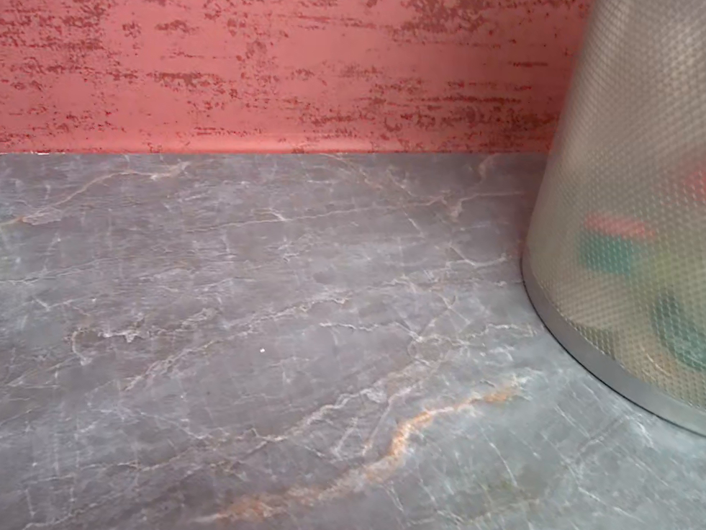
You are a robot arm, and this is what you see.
Query: Need depth of the spot at (306, 449) from the camera.
A) 23.3 cm
B) 3.0 cm
C) 11.7 cm
D) 5.9 cm
Result: A) 23.3 cm
Query: i need the depth for the spot at (299, 62)
A) 12.6 cm
B) 42.6 cm
C) 23.2 cm
Result: B) 42.6 cm
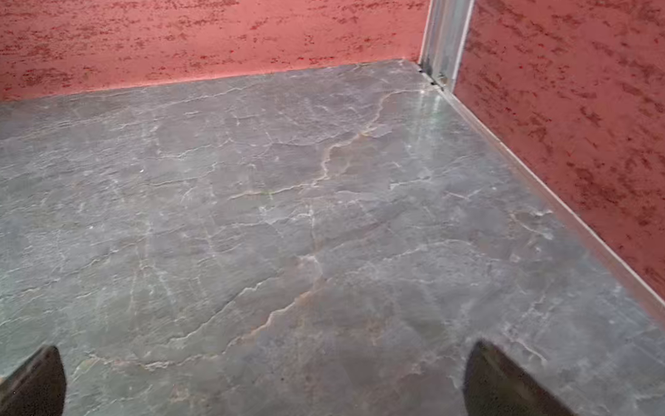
Query: Need depth of the spot at (526, 409) from the camera.
A) 15.9 cm
B) 8.5 cm
Result: B) 8.5 cm
Query: i need the depth for the spot at (64, 269)
A) 42.8 cm
B) 74.3 cm
C) 14.2 cm
D) 24.6 cm
Result: D) 24.6 cm
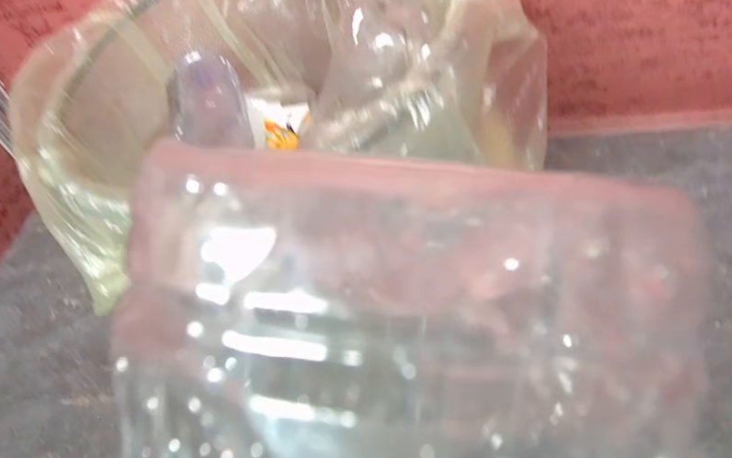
Query: Need depth of the spot at (45, 209) from the camera.
A) 19.9 cm
B) 31.5 cm
C) 49.9 cm
D) 78.9 cm
Result: B) 31.5 cm
Query: i need the depth for the spot at (568, 40)
A) 32.0 cm
B) 56.5 cm
C) 18.2 cm
Result: B) 56.5 cm
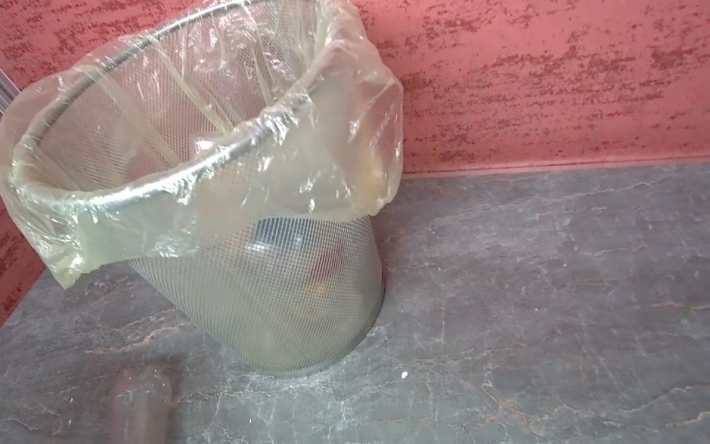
Query: Need depth of the spot at (302, 20) from the camera.
A) 146.7 cm
B) 36.6 cm
C) 73.3 cm
D) 293.7 cm
Result: B) 36.6 cm
Query: i need the depth for the spot at (258, 23)
A) 40.0 cm
B) 60.2 cm
Result: A) 40.0 cm
